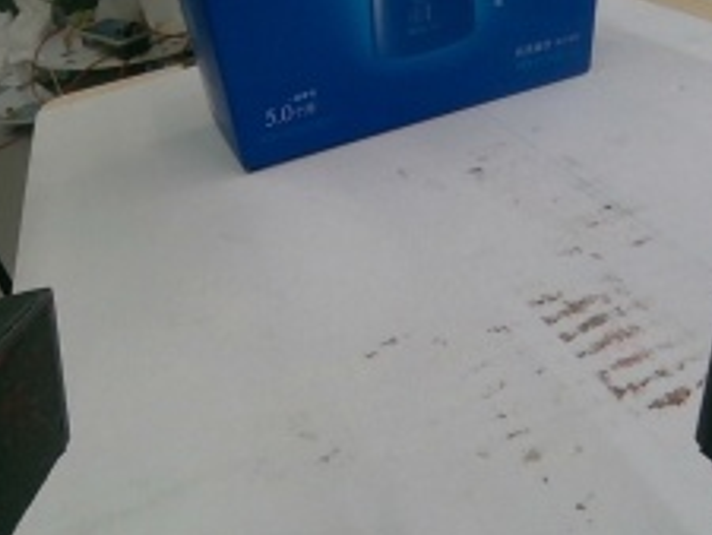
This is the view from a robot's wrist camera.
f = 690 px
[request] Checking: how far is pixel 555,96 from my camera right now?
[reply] 0.456 meters
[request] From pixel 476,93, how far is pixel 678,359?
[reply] 0.247 meters
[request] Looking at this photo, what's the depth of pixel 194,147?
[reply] 0.471 meters
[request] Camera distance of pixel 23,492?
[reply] 0.080 meters
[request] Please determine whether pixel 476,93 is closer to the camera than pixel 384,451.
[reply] Nope
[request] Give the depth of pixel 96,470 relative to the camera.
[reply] 0.247 meters
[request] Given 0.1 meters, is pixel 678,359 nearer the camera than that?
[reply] Nope
